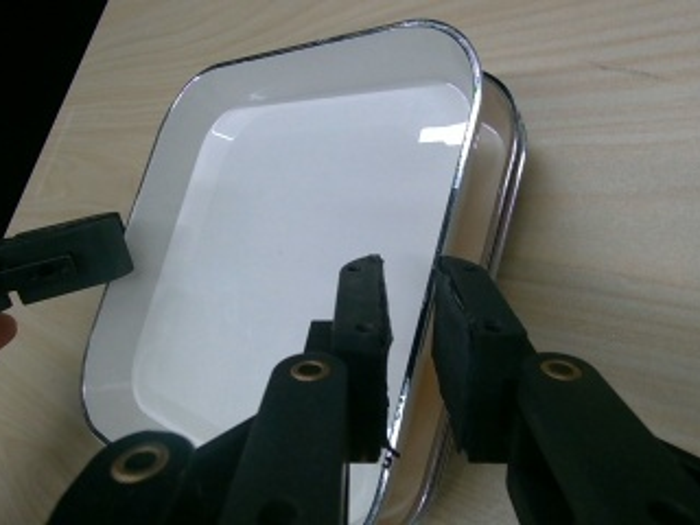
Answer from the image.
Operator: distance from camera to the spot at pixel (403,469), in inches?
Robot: 3.8 inches
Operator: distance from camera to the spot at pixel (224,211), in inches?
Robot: 8.2 inches
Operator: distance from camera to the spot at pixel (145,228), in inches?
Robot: 8.5 inches
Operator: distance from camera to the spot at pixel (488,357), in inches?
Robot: 2.8 inches
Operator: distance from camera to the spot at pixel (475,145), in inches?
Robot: 4.1 inches
